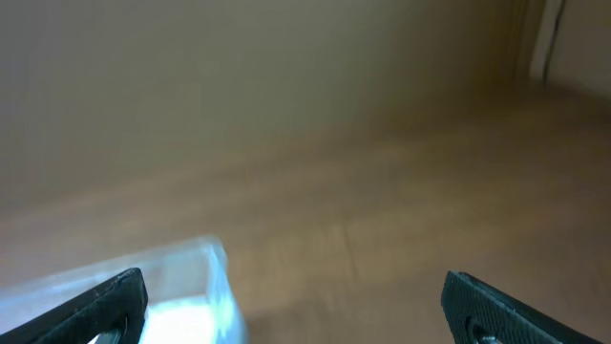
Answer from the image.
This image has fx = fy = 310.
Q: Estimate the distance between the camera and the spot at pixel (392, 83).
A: ~62.3 centimeters
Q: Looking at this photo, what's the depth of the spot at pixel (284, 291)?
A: ~32.6 centimeters
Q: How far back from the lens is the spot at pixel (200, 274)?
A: ~37.0 centimeters
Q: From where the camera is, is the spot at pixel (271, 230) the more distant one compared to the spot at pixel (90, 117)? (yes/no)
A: no
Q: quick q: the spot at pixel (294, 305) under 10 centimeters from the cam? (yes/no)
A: no
